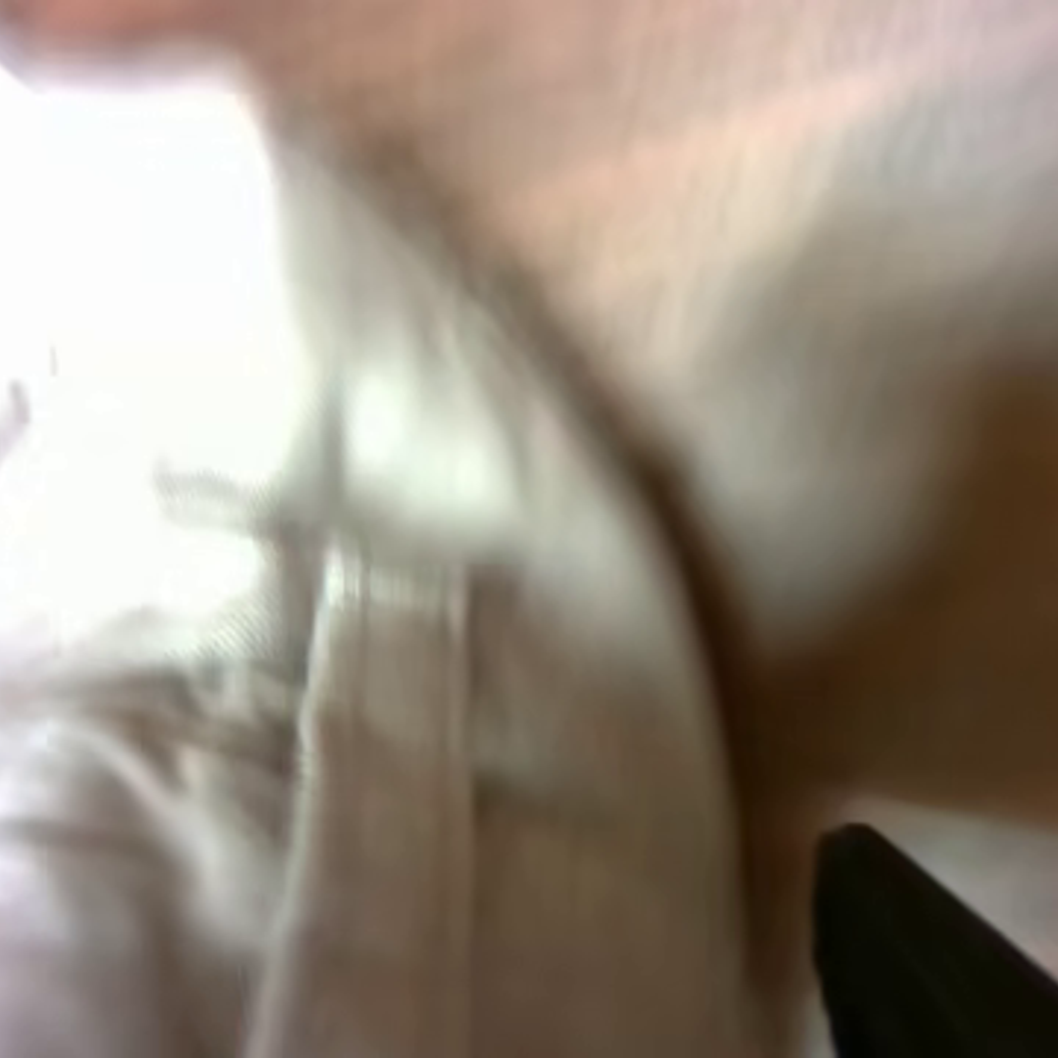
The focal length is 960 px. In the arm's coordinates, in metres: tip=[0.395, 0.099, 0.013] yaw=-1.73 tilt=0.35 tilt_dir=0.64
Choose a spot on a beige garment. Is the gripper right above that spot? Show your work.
Beige garment: at (398, 868)
Where the gripper would land: (647, 781)
Gap right in the picture ≈ -0.022 m
Gap up in the picture ≈ -0.003 m
Picture right, in the arm's axes = (cos(yaw), sin(yaw)) = (cos(-1.73), sin(-1.73)) = (-0.159, -0.987)
Picture up, in the arm's axes = (-sin(yaw), cos(yaw)) = (0.987, -0.159)
Move = gap right × picture right + gap up × picture up = -0.022 × (-0.159, -0.987) + (-0.003) × (0.987, -0.159) = (0.001, 0.022) m
Target = tip + move = (0.395, 0.099) + (0.001, 0.022) = (0.396, 0.121) m
Distance to move = √(0.001² + 0.022²) = 0.022 m
Lined up (within 0.02 m)? 0.022 ≥ 0.02, so no
